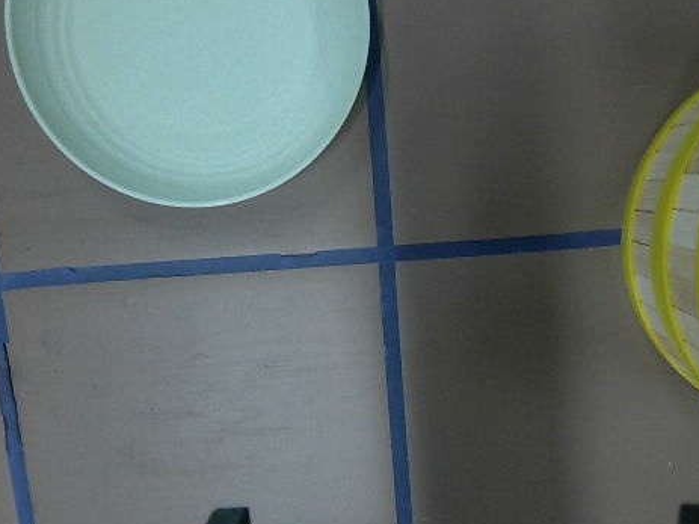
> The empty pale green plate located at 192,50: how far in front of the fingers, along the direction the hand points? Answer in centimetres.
26.5
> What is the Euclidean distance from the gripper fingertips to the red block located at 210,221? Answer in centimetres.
not in view
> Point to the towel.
not in frame
